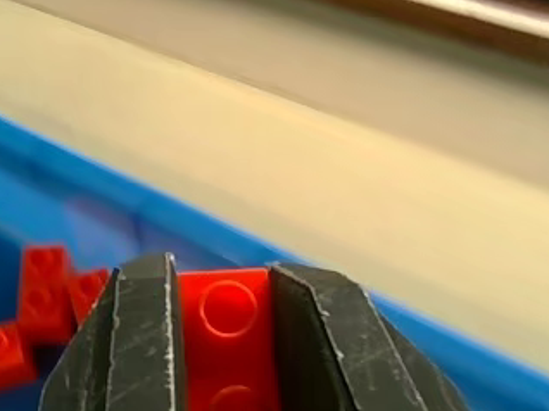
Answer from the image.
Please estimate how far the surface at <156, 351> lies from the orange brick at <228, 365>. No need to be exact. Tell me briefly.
Roughly 3 centimeters.

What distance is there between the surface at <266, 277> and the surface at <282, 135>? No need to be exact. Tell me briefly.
About 16 centimeters.

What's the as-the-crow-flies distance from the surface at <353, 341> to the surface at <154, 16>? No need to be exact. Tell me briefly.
About 25 centimeters apart.

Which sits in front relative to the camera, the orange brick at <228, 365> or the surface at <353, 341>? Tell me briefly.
the surface at <353, 341>

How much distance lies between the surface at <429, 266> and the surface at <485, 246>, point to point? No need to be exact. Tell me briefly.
Just about 2 centimeters.

